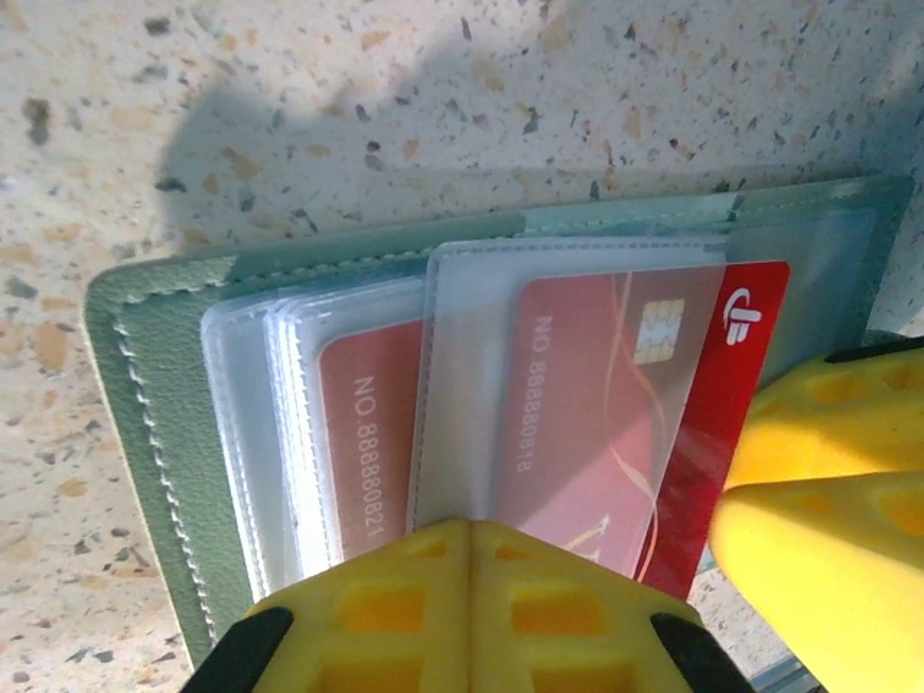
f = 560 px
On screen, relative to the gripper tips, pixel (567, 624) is lower.
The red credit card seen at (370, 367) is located 39 millimeters from the end effector's fingertips.
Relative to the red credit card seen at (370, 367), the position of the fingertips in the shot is lower.
